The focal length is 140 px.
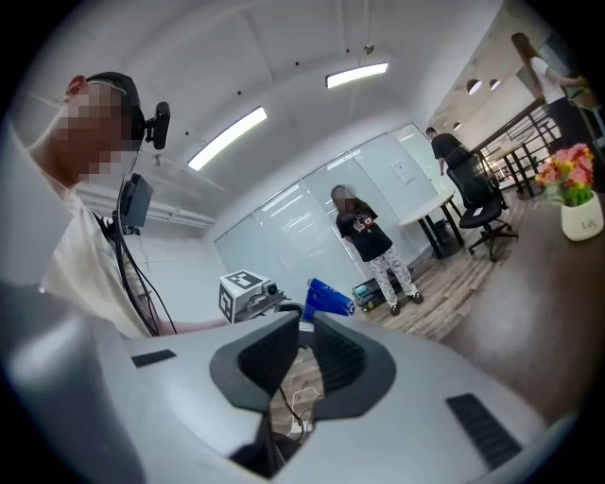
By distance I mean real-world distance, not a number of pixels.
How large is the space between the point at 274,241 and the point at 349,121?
2.954 m

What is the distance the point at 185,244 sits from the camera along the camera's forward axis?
217.9 centimetres

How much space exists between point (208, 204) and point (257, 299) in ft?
11.293

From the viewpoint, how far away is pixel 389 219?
7.585 feet

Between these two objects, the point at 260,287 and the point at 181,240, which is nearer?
the point at 260,287

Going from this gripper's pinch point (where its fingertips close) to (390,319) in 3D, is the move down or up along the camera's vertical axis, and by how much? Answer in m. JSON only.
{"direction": "down", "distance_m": 0.809}

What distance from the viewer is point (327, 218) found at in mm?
2452

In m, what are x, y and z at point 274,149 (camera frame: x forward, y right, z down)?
(2.606, -0.660, -1.909)

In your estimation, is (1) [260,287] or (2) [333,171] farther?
(2) [333,171]

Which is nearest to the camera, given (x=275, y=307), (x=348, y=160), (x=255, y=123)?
(x=275, y=307)

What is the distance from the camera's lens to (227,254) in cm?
267.6

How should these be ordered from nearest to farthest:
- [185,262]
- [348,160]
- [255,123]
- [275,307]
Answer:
1. [275,307]
2. [255,123]
3. [185,262]
4. [348,160]

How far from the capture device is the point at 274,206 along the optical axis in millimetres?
2592

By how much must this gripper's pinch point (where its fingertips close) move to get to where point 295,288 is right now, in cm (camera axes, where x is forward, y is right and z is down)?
(236.0, -19.3, 77.4)

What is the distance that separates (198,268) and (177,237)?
70.5 cm

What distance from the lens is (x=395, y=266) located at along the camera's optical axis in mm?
1370

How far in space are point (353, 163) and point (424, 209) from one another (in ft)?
4.958

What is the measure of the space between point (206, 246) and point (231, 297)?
3.175 metres

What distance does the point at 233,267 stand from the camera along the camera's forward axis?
264.4 centimetres

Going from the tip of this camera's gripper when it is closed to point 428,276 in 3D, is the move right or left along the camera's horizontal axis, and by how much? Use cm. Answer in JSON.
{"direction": "right", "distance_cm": 163.0}

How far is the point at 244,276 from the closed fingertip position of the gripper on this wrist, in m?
0.186

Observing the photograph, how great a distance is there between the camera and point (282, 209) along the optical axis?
257.0 cm

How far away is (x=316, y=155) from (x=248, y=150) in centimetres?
133.2

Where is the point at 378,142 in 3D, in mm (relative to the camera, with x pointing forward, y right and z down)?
(2371, 1460, -2036)

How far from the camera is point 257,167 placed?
2.649 m

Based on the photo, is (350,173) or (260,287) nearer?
(260,287)

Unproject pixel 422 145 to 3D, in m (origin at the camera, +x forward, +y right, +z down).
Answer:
(2.260, 2.539, -2.144)
